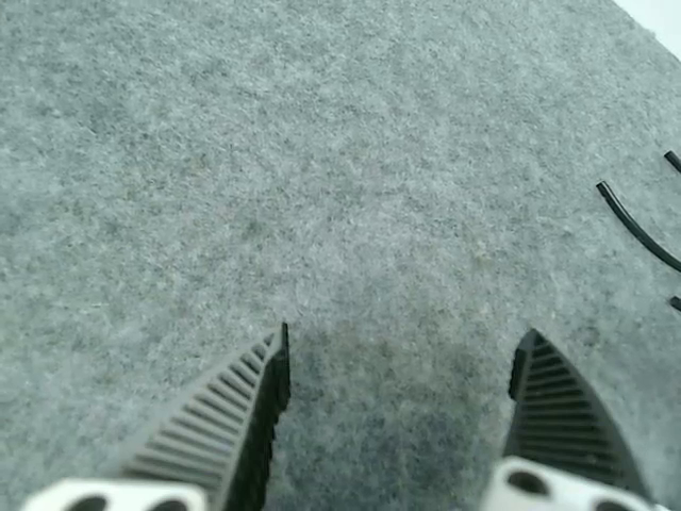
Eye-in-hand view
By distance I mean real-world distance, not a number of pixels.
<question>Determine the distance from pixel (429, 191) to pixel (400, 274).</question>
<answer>Approximately 46 millimeters</answer>
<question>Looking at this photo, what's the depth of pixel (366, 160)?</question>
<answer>Approximately 210 millimeters</answer>
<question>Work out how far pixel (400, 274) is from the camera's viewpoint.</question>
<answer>Approximately 195 millimeters</answer>
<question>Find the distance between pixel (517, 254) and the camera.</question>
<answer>Approximately 223 millimeters</answer>
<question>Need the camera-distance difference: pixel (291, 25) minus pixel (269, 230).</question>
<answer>Approximately 42 millimeters</answer>
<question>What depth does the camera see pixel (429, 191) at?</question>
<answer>Approximately 217 millimeters</answer>
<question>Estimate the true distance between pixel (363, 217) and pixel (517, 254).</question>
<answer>Approximately 78 millimeters</answer>
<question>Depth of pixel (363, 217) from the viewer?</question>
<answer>Approximately 199 millimeters</answer>
